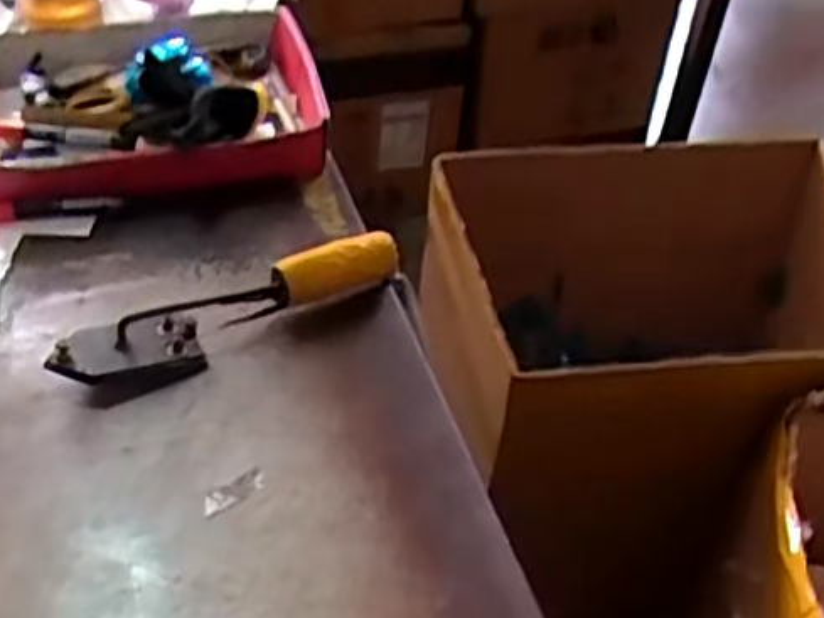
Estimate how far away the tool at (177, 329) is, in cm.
73.7
